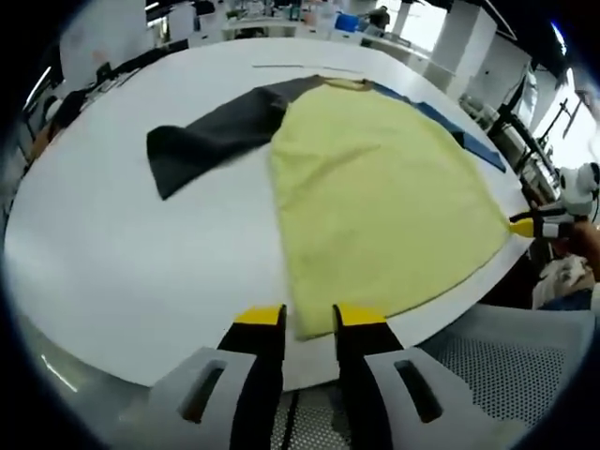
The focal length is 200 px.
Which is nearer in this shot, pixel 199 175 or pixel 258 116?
pixel 199 175

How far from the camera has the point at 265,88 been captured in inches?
11.00

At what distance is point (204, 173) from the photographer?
0.602 feet

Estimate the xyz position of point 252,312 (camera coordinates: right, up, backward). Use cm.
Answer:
(-2.9, -4.8, -9.5)

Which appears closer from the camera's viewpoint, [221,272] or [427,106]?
[221,272]

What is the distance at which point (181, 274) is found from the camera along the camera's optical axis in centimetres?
13.2

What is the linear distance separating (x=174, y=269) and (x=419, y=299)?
209mm

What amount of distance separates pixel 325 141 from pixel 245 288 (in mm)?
181

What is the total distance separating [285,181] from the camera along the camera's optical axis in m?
0.188

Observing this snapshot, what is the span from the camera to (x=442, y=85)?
2.392 m

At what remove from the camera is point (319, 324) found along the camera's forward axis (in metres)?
0.129

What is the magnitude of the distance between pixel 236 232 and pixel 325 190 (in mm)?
90

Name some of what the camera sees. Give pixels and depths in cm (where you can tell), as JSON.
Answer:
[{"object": "grey mesh chair seat", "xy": [469, 361]}, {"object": "white round table", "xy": [112, 262]}, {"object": "dark grey sleeve", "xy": [211, 136], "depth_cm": 19.6}]

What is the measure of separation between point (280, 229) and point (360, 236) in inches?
2.70

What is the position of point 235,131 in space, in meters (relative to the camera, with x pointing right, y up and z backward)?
(-0.087, 0.108, -0.211)

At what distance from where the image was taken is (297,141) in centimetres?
21.8

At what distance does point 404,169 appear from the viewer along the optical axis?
8.82 inches

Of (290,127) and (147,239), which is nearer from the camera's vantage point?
(147,239)
